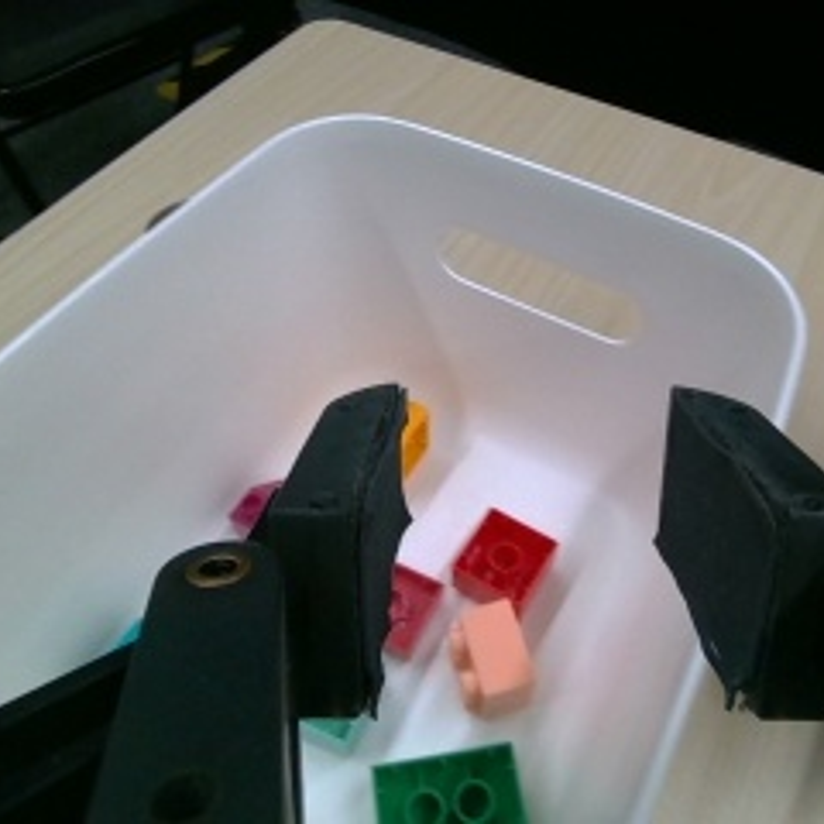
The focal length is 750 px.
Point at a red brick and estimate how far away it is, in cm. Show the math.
Pixel: (502, 554)
Edge pixels: (464, 543), (537, 581)
Size in pixels = sqrt((537 - 464)**2 + (581 - 543)**2) = 82 px
Actual size ~ 3.2 cm
Depth = focal length * actual size / size in pixels = 750 * 3.2 / 82 = 29.3 cm
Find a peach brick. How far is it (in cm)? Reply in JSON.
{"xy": [492, 657], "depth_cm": 26.2}
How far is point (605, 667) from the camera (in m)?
0.295
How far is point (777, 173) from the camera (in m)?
0.489
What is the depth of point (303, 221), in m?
0.273
